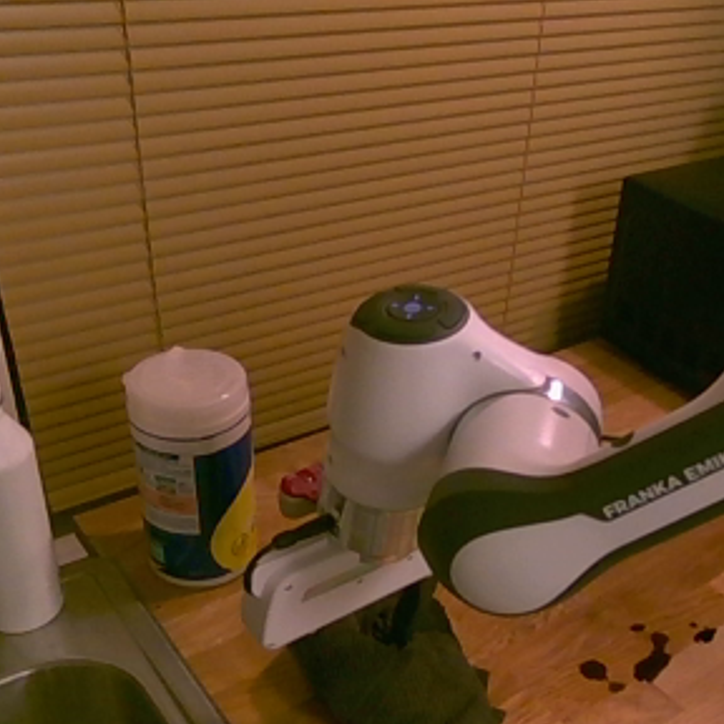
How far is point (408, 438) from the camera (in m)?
0.62
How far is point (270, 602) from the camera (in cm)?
67.7
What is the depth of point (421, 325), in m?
0.60
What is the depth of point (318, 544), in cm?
69.0
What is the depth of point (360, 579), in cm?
72.5
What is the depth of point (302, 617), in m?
0.71
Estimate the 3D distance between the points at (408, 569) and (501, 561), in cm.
21.9
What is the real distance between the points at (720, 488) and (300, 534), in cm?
28.6
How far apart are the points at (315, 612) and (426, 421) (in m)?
0.19
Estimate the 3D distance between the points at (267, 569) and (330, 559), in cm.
4.3
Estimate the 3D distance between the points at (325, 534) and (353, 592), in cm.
6.2
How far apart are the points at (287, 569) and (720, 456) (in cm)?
30.4
